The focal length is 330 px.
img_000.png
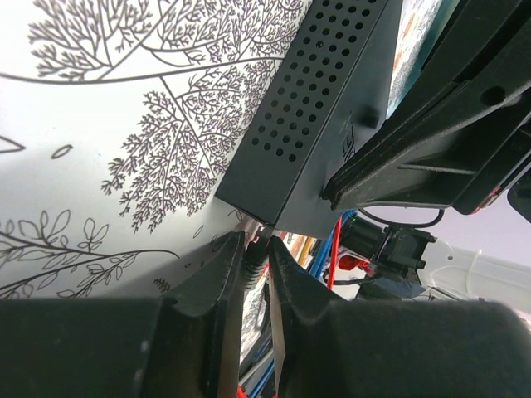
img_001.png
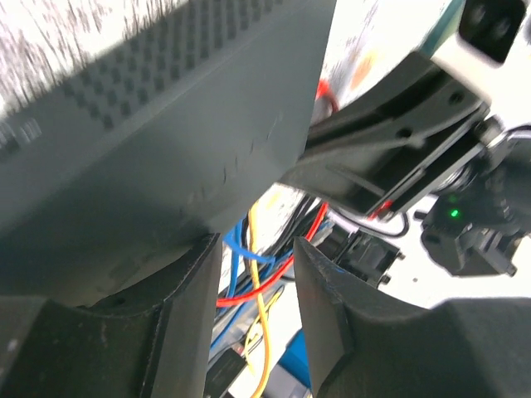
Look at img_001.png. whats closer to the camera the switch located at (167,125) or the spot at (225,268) For the switch located at (167,125) versus the spot at (225,268), closer to the camera is the switch located at (167,125).
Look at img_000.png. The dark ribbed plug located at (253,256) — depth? The estimated depth of the dark ribbed plug located at (253,256) from the camera is 14.3 centimetres.
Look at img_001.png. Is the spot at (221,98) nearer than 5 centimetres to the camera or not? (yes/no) no
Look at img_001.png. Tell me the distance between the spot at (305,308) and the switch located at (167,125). Measured in 3D, the distance from the spot at (305,308) to the switch located at (167,125) is 7.2 centimetres.
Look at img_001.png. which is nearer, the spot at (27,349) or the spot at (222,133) Out of the spot at (27,349) and the spot at (222,133), closest to the camera is the spot at (27,349).
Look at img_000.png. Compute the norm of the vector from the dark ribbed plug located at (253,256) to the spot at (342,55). The distance separating the dark ribbed plug located at (253,256) and the spot at (342,55) is roughly 8.6 centimetres.
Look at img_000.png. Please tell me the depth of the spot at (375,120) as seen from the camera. The camera sees the spot at (375,120) at a depth of 17.7 centimetres.
